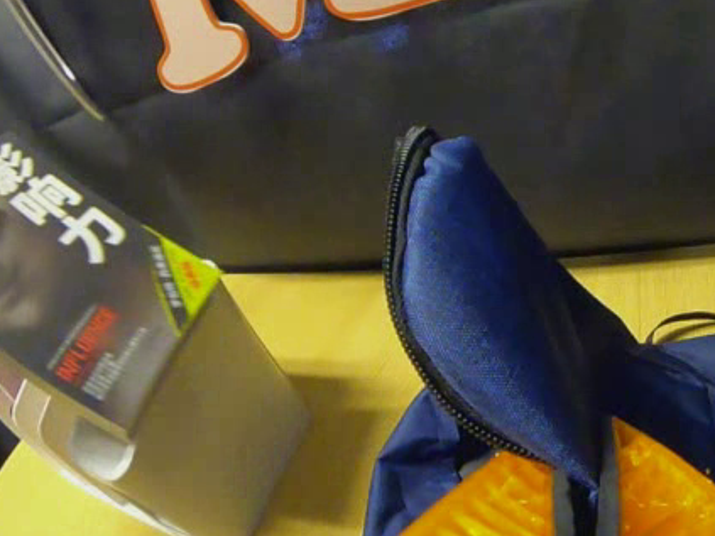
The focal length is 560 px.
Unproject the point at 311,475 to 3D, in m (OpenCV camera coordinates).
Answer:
(-0.058, 0.206, 0.459)

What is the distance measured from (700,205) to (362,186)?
1.122ft

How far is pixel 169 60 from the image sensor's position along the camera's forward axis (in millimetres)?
534

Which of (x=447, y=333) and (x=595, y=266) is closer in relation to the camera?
(x=447, y=333)

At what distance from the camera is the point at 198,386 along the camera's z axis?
1.324ft

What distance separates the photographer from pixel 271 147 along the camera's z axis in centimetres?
57.7

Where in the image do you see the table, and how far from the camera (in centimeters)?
(328,323), 64.1 centimeters

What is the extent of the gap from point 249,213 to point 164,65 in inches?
9.17

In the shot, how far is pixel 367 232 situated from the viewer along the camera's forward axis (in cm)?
62.2

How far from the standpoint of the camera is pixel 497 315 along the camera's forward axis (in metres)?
0.12

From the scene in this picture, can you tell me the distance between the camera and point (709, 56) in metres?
0.32

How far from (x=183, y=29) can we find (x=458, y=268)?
0.51 metres

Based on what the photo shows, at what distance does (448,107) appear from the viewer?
17.76 inches

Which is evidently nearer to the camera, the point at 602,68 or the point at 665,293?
the point at 602,68

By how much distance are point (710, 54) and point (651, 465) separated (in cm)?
37.3

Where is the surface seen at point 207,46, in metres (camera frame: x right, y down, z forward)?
(-0.174, -0.234, 0.501)

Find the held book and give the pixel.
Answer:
(75, 306)

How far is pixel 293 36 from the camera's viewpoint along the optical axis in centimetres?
45.8

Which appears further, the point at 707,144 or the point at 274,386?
the point at 274,386
